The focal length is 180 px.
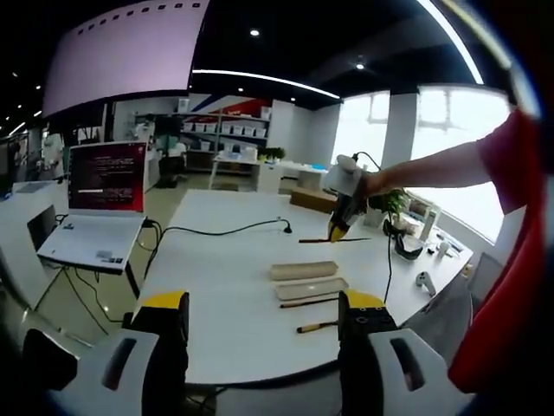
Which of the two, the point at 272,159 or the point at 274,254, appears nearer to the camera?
the point at 274,254

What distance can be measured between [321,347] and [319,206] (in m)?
0.94

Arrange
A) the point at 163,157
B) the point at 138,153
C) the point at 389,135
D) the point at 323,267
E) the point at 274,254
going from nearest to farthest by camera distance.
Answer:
the point at 138,153 < the point at 323,267 < the point at 274,254 < the point at 389,135 < the point at 163,157

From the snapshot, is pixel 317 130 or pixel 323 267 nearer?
pixel 323 267

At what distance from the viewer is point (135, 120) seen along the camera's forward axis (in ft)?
13.76

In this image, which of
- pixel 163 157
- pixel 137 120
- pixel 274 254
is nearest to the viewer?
pixel 274 254

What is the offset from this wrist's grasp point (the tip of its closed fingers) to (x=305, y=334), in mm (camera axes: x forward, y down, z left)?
(225, 234, -80)

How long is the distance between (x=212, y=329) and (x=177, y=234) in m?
0.44

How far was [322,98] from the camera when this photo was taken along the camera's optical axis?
15.600 ft

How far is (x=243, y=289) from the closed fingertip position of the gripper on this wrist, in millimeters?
388

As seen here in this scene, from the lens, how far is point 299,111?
5.54 metres

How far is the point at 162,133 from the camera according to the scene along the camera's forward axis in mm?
3261

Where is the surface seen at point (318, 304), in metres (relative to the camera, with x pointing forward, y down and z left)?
(0.445, 0.257, -0.130)

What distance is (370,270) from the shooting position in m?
0.62

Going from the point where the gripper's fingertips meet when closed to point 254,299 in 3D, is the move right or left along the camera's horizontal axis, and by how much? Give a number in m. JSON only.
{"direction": "left", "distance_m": 0.044}

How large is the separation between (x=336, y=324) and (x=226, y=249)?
17.33 inches

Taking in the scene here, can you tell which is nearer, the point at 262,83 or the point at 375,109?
the point at 375,109

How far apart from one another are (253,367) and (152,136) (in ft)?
16.12

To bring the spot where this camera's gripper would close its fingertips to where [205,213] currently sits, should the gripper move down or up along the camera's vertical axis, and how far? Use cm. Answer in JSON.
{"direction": "up", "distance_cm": 3.7}

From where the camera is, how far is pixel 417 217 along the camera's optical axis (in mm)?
1669

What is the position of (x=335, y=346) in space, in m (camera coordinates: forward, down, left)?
(0.315, 0.309, -0.146)

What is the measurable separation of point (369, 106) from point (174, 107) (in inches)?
226.61

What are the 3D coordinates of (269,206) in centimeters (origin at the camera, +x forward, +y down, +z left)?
(111.7, -2.5, 1.3)

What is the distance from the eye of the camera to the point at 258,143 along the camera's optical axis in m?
5.41

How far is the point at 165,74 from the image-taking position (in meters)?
0.32

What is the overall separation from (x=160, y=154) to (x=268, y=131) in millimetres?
3338

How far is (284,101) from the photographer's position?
5316 mm
